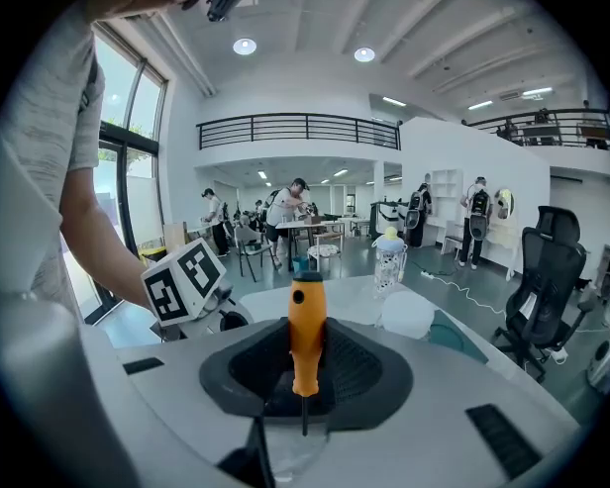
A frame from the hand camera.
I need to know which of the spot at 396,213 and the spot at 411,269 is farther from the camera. spot at 396,213
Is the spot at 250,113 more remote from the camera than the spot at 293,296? Yes
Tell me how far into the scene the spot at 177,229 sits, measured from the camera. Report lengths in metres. 2.25
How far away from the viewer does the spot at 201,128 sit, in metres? 2.90
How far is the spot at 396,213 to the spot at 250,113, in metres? 4.65
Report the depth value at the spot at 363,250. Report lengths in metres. 3.28
